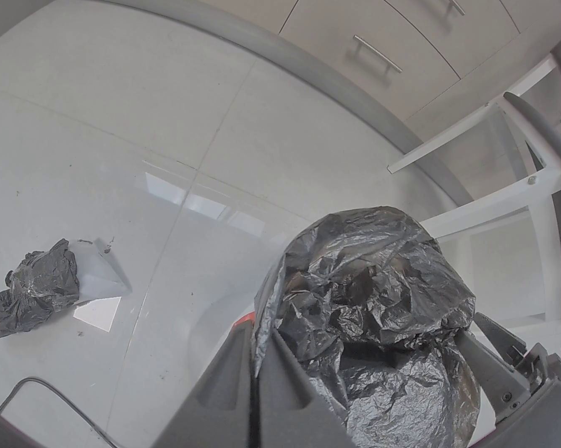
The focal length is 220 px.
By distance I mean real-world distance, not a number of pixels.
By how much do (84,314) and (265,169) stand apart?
0.41 metres

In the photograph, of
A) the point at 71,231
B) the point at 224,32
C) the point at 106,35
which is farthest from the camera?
the point at 224,32

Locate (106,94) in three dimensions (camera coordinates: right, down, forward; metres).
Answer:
(-0.341, -0.261, 0.303)

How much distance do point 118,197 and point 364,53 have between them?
0.64 m

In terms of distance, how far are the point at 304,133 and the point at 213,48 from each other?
0.35m

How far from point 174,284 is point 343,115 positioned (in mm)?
671

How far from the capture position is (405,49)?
404 millimetres

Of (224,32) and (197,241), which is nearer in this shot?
(197,241)

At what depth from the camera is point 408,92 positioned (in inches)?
20.18

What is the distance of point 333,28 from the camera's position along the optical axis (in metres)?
0.40

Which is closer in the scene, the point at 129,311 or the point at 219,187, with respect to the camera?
the point at 129,311

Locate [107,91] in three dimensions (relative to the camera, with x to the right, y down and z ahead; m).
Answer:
(-0.343, -0.270, 0.305)

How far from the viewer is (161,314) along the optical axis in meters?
0.28

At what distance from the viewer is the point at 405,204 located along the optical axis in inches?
26.57

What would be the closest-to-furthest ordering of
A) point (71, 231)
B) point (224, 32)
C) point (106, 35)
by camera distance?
point (71, 231)
point (106, 35)
point (224, 32)

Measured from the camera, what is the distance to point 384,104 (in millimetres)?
570

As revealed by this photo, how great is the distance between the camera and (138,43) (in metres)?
0.36

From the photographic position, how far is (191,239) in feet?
1.07

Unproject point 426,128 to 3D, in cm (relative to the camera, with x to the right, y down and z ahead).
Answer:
(47.8, -29.9, 59.9)

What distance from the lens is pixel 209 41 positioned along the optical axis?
0.47 m

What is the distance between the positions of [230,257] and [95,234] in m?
0.22

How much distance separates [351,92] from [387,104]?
4.53 inches
